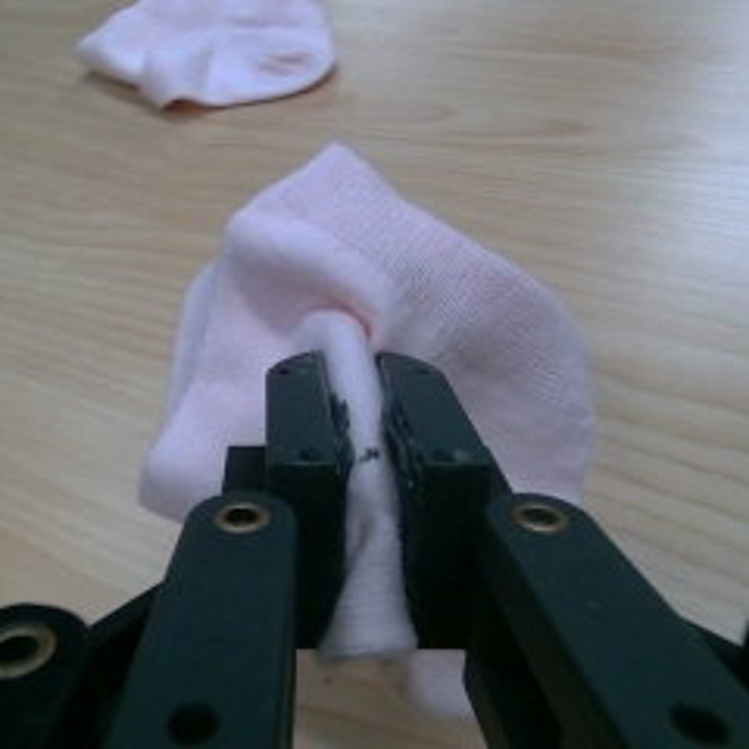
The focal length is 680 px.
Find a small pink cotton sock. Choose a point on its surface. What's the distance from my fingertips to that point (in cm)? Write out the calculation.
Where the fingertips would meet: at (348, 413), depth ≈ 11.2 cm
Small pink cotton sock: at (220, 54), depth ≈ 29.8 cm
Ahead = object depth - fingertip depth = 29.8 - 11.2 = 18.6 cm
Right of the fingertips ≈ -4.2 cm
Down from the fingertips ≈ -14.7 cm
Straight-line distance = √(ahead² + right² + down²) = √(18.6² + (-4.2)² + (-14.7)²) = 24.1 cm
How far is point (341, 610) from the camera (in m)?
0.079
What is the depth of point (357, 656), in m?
0.078
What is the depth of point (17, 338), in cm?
22.2
